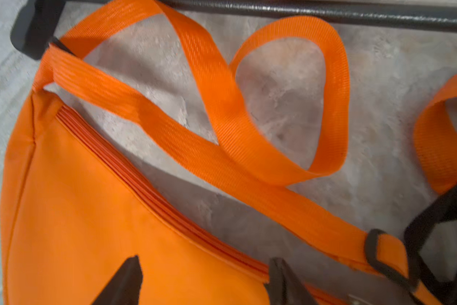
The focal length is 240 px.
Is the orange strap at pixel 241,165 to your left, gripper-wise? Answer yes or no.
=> no
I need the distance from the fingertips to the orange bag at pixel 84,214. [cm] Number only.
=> 14.2
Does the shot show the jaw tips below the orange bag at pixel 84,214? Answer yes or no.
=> yes
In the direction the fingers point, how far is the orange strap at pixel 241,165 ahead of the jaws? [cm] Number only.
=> 6.6
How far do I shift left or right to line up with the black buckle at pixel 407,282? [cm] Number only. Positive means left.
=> -8.5
